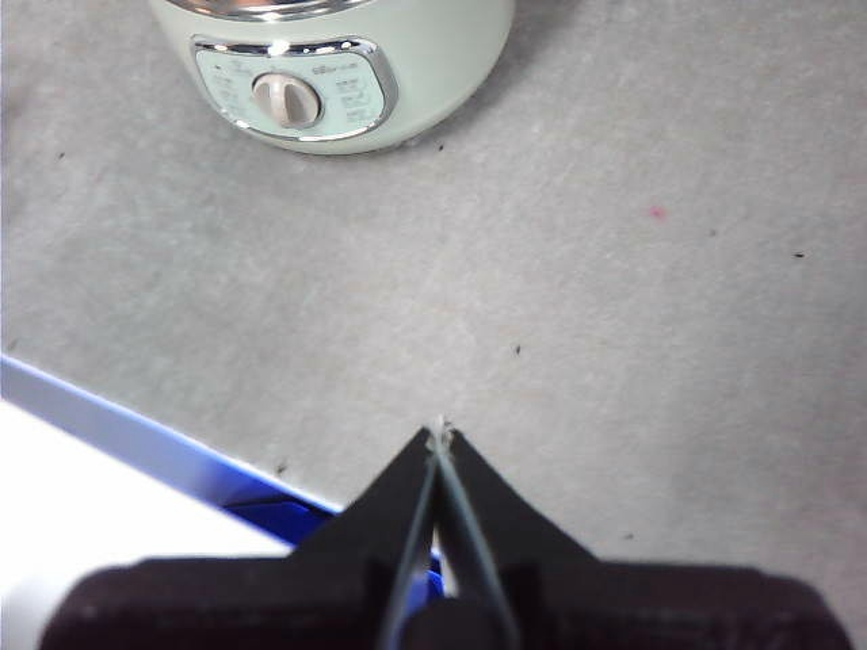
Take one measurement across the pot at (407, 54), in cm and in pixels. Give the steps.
Real size ≈ 19.2 cm
Opposite edges: (193, 77), (487, 77)
Size in the image = 487 - 193 = 294 px
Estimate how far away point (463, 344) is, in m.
0.389
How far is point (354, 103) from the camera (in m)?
0.369
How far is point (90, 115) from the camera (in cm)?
48.7
